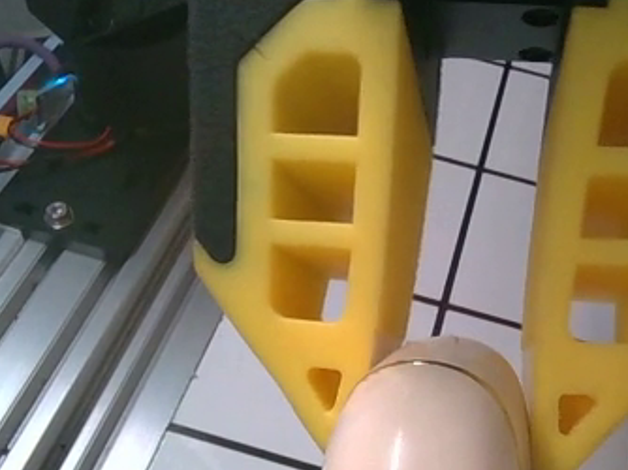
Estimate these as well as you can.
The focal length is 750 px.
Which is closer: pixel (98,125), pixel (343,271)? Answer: Pixel (343,271) sits closer.
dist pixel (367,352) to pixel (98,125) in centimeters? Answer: Just about 33.8 centimetres.
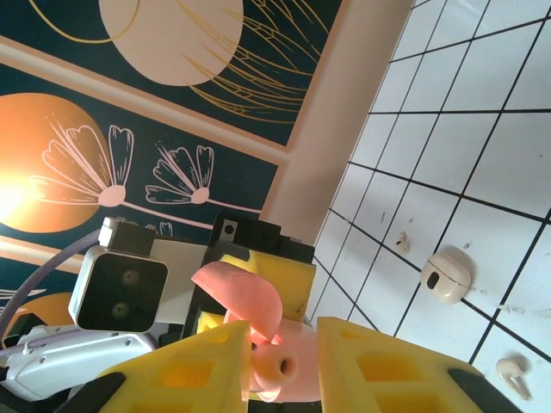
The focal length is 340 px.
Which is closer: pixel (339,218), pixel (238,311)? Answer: Pixel (238,311) sits closer.
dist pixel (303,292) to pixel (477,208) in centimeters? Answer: Just about 29.0 centimetres.
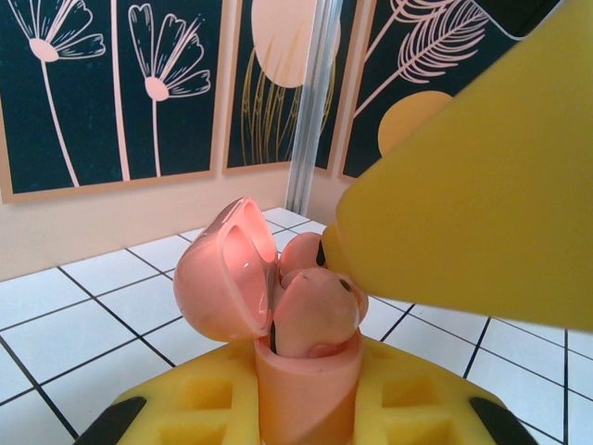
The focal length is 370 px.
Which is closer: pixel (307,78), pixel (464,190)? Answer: Pixel (464,190) sits closer.
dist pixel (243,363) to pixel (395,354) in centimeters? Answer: Just about 3.2 centimetres.
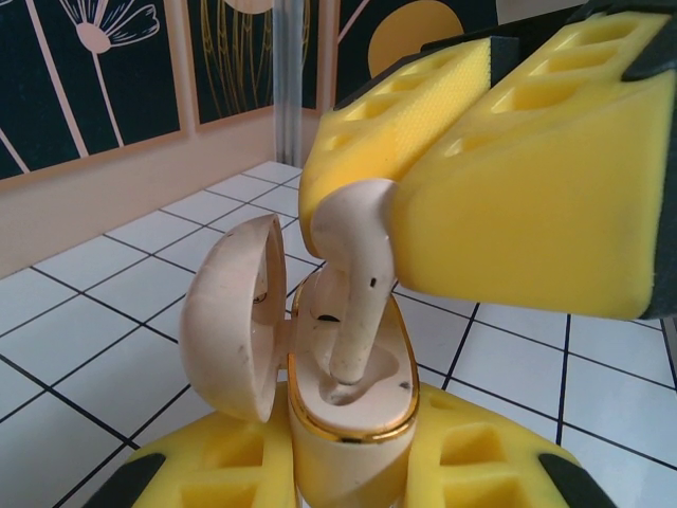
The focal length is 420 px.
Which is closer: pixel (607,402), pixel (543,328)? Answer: Pixel (607,402) sits closer.
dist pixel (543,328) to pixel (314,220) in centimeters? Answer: Just about 47.5 centimetres.
